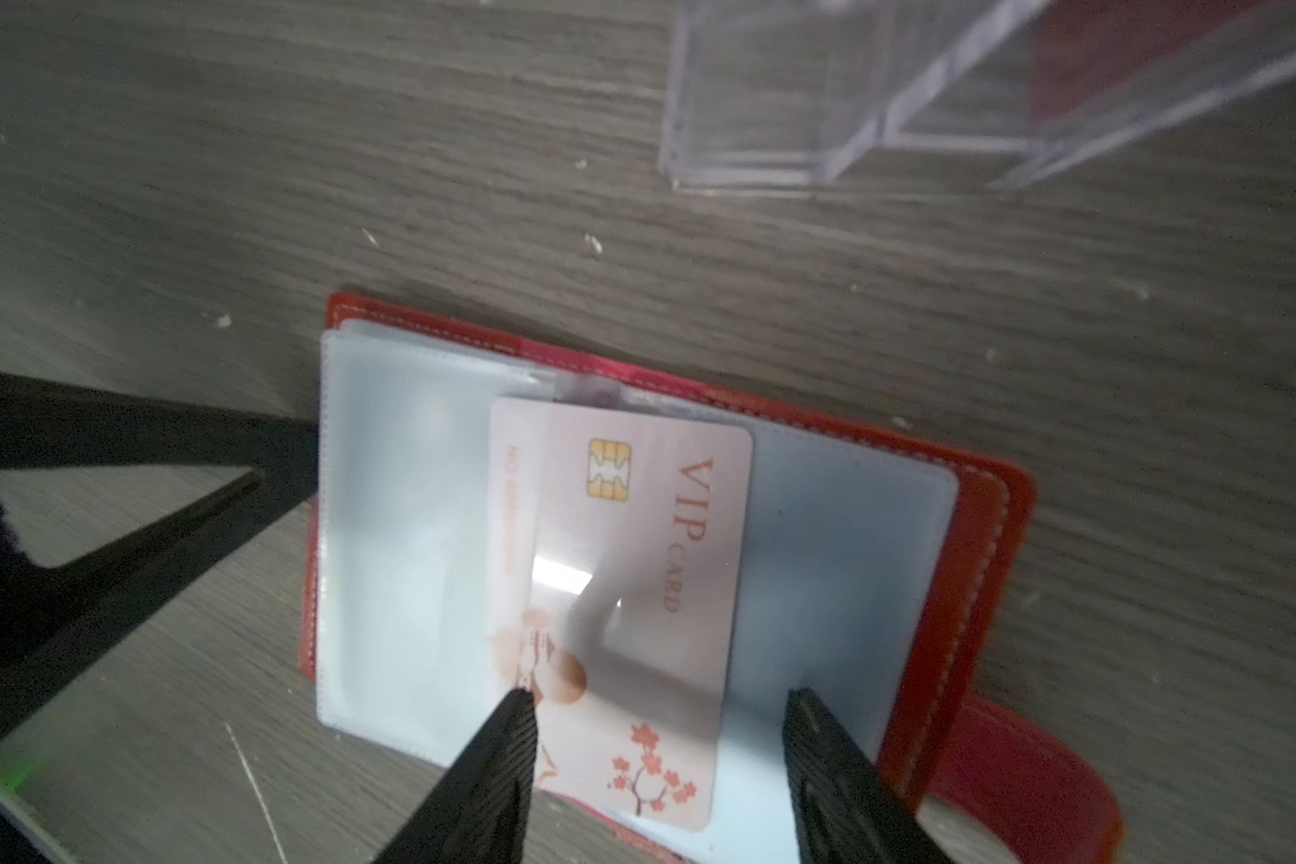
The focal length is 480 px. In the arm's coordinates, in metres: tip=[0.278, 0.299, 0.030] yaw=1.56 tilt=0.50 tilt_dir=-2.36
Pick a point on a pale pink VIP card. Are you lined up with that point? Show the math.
Pale pink VIP card: at (644, 552)
Where the gripper would land: (666, 696)
Gap right in the image ≈ -0.004 m
Gap up in the image ≈ 0.029 m
Image right, in the arm's axes = (cos(yaw), sin(yaw)) = (cos(1.56), sin(1.56)) = (0.011, 1.000)
Image up, in the arm's axes = (-sin(yaw), cos(yaw)) = (-1.000, 0.011)
Move = gap right · image right + gap up · image up = -0.004 · (0.011, 1.000) + 0.029 · (-1.000, 0.011) = (-0.029, -0.004) m
Goal = tip + move = (0.278, 0.299) + (-0.029, -0.004) = (0.249, 0.295) m
Length of the move = √((-0.029)² + (-0.004)²) = 0.029 m
Lined up (within 0.02 m)? 0.029 ≥ 0.02, so no
